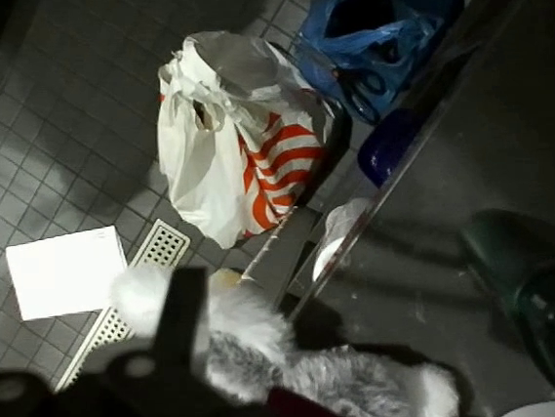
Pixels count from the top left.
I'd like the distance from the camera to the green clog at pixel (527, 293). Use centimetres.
19.9 cm
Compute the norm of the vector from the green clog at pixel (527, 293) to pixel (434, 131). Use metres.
0.124 m
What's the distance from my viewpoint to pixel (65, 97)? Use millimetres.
1237 mm
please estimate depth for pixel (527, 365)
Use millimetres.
316 mm
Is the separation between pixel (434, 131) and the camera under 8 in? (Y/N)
N
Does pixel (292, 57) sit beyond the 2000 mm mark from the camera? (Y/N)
N
